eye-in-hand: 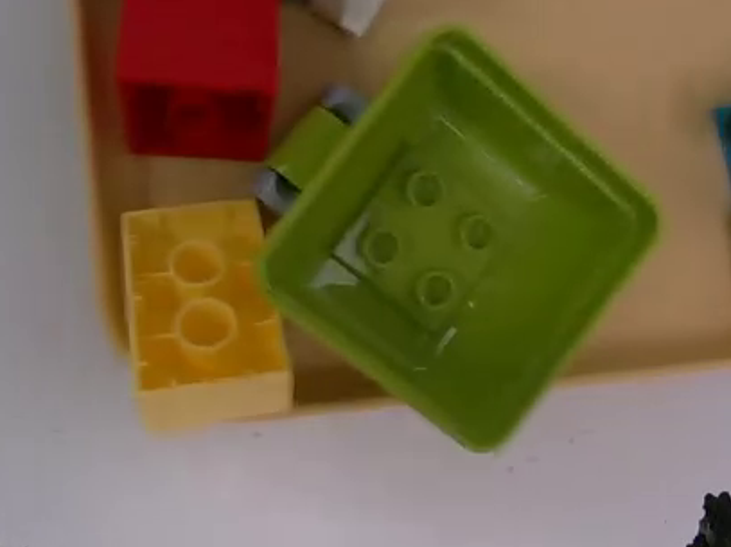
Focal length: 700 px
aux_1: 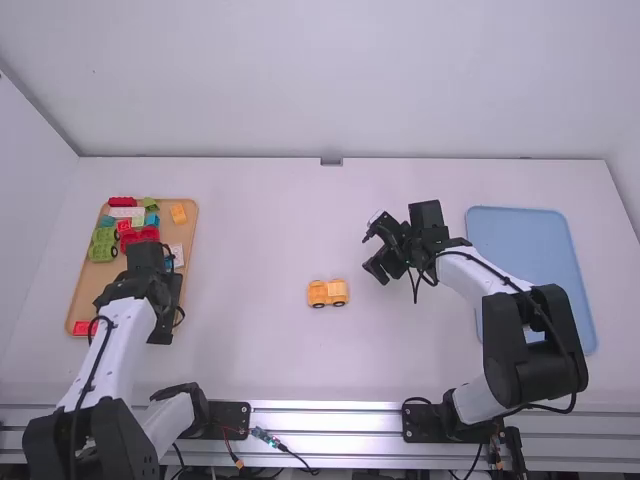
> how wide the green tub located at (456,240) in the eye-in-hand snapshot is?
roughly 0.063 m
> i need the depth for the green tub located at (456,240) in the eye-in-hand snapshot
roughly 0.165 m
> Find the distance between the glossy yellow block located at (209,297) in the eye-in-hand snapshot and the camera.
roughly 0.153 m
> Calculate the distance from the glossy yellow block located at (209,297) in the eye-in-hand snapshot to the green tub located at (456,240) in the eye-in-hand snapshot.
roughly 0.059 m
